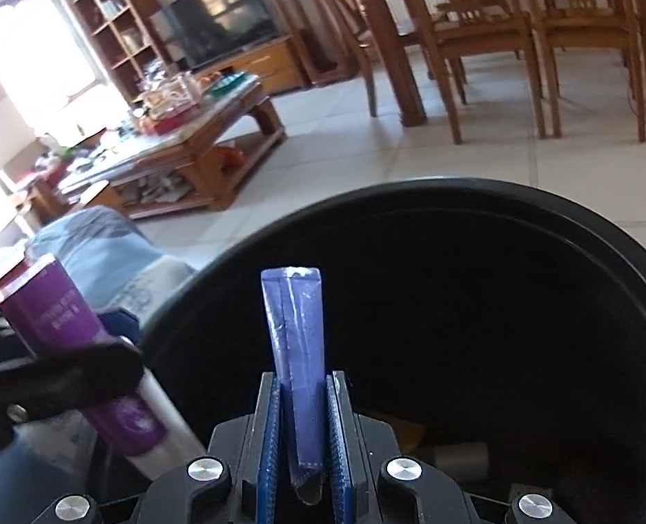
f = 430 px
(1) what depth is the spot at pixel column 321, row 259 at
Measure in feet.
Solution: 0.9 ft
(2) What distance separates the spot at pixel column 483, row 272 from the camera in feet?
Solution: 0.8 ft
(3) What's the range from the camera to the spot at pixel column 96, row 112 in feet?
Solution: 12.6 ft
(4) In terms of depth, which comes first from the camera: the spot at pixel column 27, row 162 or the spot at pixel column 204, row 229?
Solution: the spot at pixel column 204, row 229
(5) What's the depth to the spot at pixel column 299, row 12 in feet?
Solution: 10.0 ft
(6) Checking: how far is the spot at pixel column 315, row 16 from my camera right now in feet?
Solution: 10.1 ft
